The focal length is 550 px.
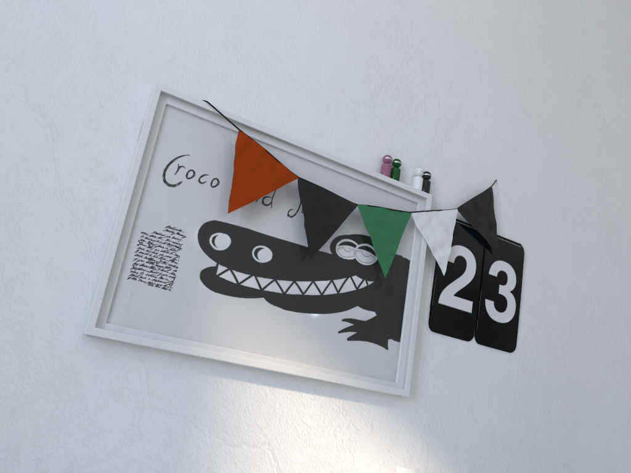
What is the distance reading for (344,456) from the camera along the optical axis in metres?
1.16

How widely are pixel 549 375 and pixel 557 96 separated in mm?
872

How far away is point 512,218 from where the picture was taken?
1542 millimetres

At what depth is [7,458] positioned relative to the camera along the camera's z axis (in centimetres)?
86

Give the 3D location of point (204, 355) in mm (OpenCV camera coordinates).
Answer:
(-207, 212, 1016)

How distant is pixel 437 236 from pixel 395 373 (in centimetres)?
35

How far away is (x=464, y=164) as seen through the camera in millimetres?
1481

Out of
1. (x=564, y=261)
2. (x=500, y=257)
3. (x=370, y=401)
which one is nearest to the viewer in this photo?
(x=370, y=401)

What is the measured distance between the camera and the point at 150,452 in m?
0.97

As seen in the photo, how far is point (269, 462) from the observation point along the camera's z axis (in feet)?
3.52

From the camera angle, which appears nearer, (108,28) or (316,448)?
(108,28)

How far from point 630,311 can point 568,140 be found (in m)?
0.58

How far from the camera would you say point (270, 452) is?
108 cm

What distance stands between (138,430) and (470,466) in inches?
31.5

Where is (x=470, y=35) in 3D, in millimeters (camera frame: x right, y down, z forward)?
(448, -595, 1581)

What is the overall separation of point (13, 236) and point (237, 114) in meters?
0.50

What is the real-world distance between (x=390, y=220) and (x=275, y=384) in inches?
18.0

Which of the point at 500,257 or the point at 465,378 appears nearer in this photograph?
the point at 465,378

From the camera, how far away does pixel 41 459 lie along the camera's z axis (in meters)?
0.89

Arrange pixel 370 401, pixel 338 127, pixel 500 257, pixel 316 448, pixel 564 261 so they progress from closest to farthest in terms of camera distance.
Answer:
1. pixel 316 448
2. pixel 370 401
3. pixel 338 127
4. pixel 500 257
5. pixel 564 261

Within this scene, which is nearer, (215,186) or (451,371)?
(215,186)

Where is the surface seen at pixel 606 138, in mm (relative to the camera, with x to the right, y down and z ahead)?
(979, -346, 1838)

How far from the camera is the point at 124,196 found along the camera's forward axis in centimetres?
99
